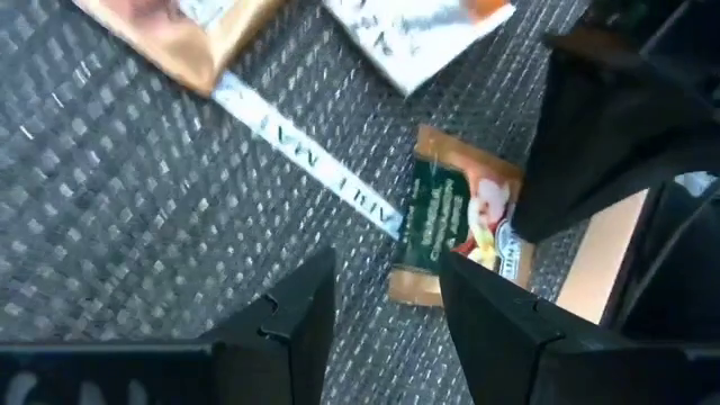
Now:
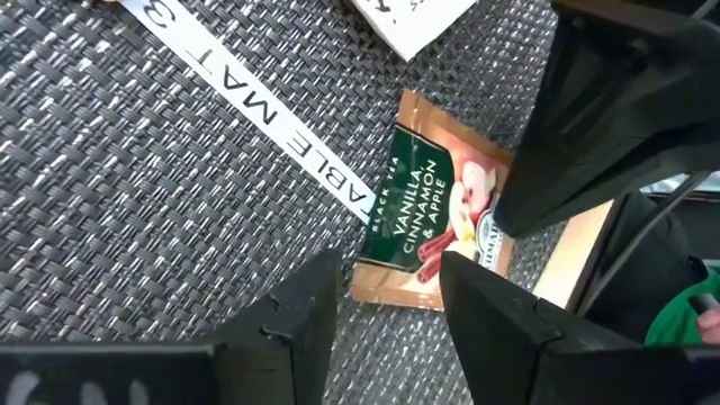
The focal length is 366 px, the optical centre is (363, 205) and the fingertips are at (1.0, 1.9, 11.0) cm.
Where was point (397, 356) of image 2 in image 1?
[434, 353]
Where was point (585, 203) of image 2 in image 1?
[593, 207]
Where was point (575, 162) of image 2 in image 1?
[574, 173]
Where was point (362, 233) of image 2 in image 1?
[393, 248]
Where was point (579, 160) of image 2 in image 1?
[577, 171]
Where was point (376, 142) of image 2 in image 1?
[399, 171]
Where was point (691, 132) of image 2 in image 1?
[672, 140]
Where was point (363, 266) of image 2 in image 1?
[397, 274]
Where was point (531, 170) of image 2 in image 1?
[538, 182]
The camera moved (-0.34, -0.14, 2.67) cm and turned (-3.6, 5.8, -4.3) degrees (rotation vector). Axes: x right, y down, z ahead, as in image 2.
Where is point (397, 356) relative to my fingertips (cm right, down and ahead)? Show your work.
Same point in image 1: (434, 353)
Lens distortion: small
With the camera's turn undone = (434, 353) rotated by (3.6, -5.8, 4.3) degrees = (385, 329)
Disparity in y = 329 - 356 = -27 px
Pixels from centre = 329 - 205 = 124 px
Depth = (focal length · move down - pixels from centre · move ahead) / disparity = (366 · (-0.14) - 124 · 2.67) / (-27) = (-51.24 - 331.08) / (-27) = -382.32 / (-27) = 14.2 cm
Right of the camera = (x - centre x) · depth / focal length = (397 - 363) · 14.2 / 366 = 1.3 cm
Down from the camera = (y - centre y) · depth / focal length = (356 - 205) · 14.2 / 366 = 5.9 cm
From the fingertips = (right, down, depth) - fingertips = (1.3, 5.9, 14.2) - (1.0, 1.9, 11.0) = (0.3, 4.0, 3.2) cm
Between the fingers? no
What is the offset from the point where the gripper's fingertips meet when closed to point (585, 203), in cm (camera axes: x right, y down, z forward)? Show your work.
Same point in image 1: (593, 207)
Lens distortion: small
With the camera's turn undone = (593, 207) rotated by (3.6, -5.8, 4.3) degrees = (544, 199)
Disparity in x = 544 - 585 = -41 px
Pixels from centre = 544 - 363 = 181 px
Depth = (focal length · move right - pixels from centre · move ahead) / disparity = (366 · (-0.34) - 181 · 2.67) / (-41) = (-124.44 - 483.27) / (-41) = -607.71 / (-41) = 14.8 cm
Right of the camera = (x - centre x) · depth / focal length = (585 - 363) · 14.8 / 366 = 9.0 cm
Down from the camera = (y - centre y) · depth / focal length = (203 - 205) · 14.8 / 366 = -0.1 cm
From the fingertips = (right, down, depth) - fingertips = (9.0, -0.1, 14.8) - (1.0, 1.9, 11.0) = (8.0, -2.0, 3.8) cm
Between the fingers? no
